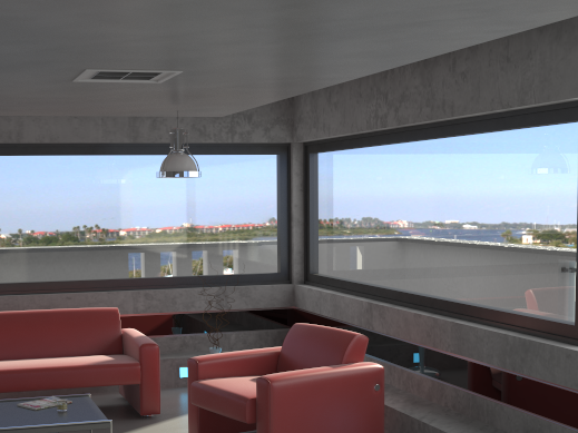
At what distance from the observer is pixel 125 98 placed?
7.26 metres

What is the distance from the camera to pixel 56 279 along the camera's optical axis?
980 cm

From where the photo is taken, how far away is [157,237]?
10.2m

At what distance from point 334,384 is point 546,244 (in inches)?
67.7

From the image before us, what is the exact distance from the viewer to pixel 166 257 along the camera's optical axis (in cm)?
1019

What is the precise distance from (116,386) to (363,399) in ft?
10.8

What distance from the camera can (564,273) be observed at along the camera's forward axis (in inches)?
255

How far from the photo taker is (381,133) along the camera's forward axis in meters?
8.78

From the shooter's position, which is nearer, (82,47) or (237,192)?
(82,47)

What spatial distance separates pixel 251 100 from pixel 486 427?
298 centimetres

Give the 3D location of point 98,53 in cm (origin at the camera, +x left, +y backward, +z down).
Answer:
(96, -499, -82)

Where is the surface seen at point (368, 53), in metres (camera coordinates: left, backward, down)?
(-0.40, -5.26, -0.84)

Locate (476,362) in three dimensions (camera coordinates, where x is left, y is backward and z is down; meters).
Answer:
(-1.32, -7.11, 1.04)

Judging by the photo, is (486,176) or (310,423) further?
(486,176)

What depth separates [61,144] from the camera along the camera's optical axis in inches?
383

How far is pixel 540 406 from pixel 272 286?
4465mm

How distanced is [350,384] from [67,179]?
4.14m

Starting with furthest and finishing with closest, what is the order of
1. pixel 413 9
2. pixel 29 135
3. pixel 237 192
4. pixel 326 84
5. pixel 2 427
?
pixel 237 192 → pixel 29 135 → pixel 326 84 → pixel 2 427 → pixel 413 9

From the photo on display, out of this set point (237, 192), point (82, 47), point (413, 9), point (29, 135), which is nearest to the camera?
point (413, 9)

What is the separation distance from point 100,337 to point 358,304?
237 cm

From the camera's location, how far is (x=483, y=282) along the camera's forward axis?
24.2 ft

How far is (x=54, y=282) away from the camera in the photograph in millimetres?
9737

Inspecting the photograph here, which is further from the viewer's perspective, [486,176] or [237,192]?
[237,192]
